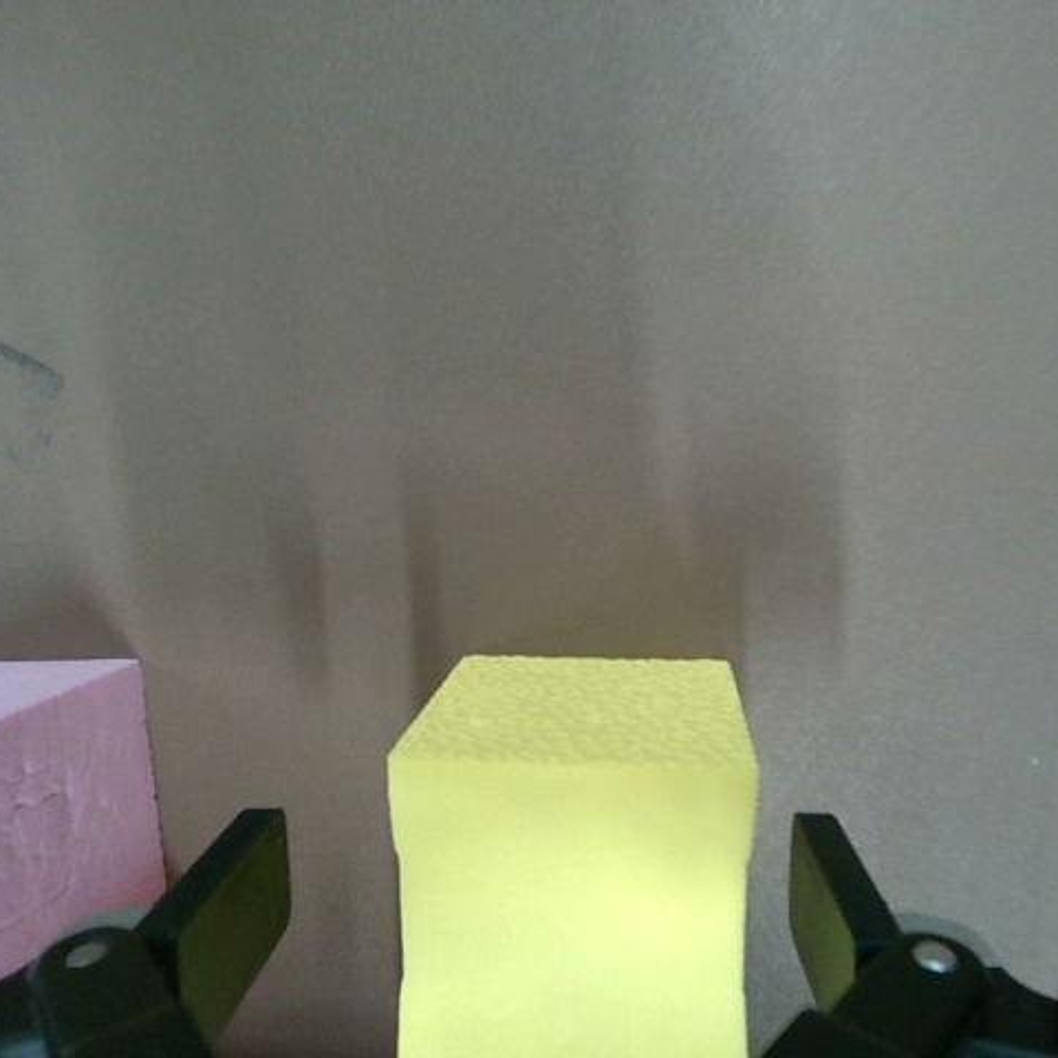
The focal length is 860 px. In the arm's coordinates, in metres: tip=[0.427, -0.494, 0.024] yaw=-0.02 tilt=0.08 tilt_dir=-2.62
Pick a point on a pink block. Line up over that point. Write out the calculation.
Pink block: pixel (20, 825)
Going straight down, the gripper lands at: (539, 861)
Offset right in the picture ~ -0.101 m
Offset up in the picture ~ 0.009 m
Picture right, in the arm's axes = (cos(yaw), sin(yaw)) = (cos(-0.02), sin(-0.02)) = (1.000, -0.020)
Picture up, in the arm's axes = (-sin(yaw), cos(yaw)) = (0.020, 1.000)
Move = offset right * picture right + offset up * picture up = -0.101 * (1.000, -0.020) + 0.009 * (0.020, 1.000) = (-0.101, 0.011) m
New position = tip + move = (0.427, -0.494) + (-0.101, 0.011) = (0.326, -0.483) m
Distance to move = sqrt((-0.101)**2 + 0.011**2) = 0.102 m
Lined up already (within 0.02 m)? 0.102 >= 0.02, so no
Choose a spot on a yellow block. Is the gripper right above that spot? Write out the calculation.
Yellow block: pixel (574, 794)
Going straight down, the gripper lands at: (539, 861)
Offset right in the picture ~ 0.010 m
Offset up in the picture ~ 0.026 m
Picture right, in the arm's axes = (cos(yaw), sin(yaw)) = (cos(-0.02), sin(-0.02)) = (1.000, -0.020)
Picture up, in the arm's axes = (-sin(yaw), cos(yaw)) = (0.020, 1.000)
Move = offset right * picture right + offset up * picture up = 0.010 * (1.000, -0.020) + 0.026 * (0.020, 1.000) = (0.011, 0.026) m
New position = tip + move = (0.427, -0.494) + (0.011, 0.026) = (0.438, -0.468) m
Distance to move = sqrt(0.011**2 + 0.026**2) = 0.028 m
Lined up (within 0.02 m)? 0.028 >= 0.02, so no
